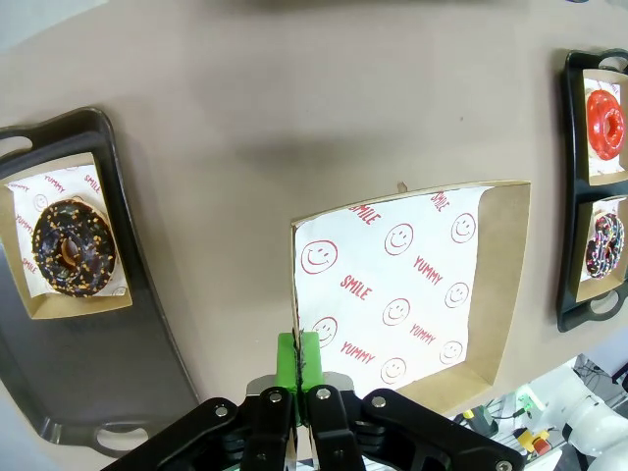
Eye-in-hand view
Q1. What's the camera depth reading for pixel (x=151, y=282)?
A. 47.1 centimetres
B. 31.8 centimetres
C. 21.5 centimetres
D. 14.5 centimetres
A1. B.

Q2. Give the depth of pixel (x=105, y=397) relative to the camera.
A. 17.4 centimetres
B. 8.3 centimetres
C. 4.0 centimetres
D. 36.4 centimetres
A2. D.

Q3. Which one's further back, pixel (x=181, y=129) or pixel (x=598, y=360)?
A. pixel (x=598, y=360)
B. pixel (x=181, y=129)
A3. A.

